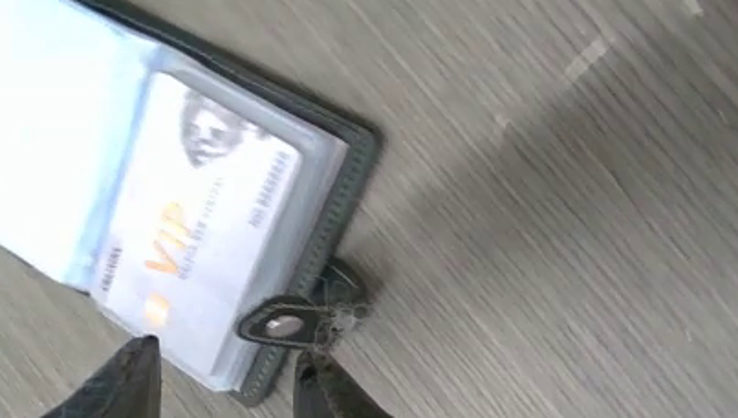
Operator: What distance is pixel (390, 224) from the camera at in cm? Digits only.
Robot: 23.6
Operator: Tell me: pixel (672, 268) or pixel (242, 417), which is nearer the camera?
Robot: pixel (672, 268)
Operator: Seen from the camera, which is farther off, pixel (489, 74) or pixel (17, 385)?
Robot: pixel (17, 385)
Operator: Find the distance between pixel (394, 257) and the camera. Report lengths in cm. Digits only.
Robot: 23.8
